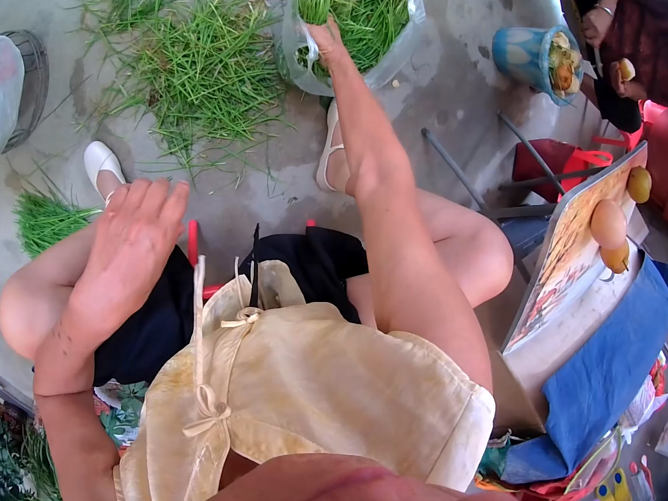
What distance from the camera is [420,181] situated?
864 millimetres

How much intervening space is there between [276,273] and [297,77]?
350 millimetres

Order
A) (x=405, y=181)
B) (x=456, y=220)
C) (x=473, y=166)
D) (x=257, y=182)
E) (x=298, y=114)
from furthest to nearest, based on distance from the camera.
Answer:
(x=473, y=166)
(x=257, y=182)
(x=298, y=114)
(x=456, y=220)
(x=405, y=181)

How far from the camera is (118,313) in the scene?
0.188m

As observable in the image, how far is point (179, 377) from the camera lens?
0.238 metres

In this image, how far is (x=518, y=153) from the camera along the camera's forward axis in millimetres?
817

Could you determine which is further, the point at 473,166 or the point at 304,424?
the point at 473,166

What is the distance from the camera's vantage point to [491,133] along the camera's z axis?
0.800 meters

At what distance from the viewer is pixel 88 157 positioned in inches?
17.60

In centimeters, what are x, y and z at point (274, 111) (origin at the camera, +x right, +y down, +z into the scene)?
(-12.9, -31.3, 58.6)

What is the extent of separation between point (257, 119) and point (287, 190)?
0.203m

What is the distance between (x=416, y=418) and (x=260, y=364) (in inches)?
5.14

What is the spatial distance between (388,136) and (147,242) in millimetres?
312

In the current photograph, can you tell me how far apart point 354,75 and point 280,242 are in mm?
343

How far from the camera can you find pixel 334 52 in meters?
0.382

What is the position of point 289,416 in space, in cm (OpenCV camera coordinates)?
(-2.8, 11.5, 17.4)

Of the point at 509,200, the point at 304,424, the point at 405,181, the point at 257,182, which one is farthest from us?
the point at 509,200

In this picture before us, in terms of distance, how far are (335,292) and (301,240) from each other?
0.169 metres

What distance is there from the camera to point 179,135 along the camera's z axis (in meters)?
0.537

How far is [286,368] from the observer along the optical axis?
22.2 centimetres

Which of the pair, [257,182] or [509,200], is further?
[509,200]

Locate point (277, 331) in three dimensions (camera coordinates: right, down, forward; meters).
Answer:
(-0.053, 0.078, 0.264)

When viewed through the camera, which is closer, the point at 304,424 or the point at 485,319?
the point at 304,424
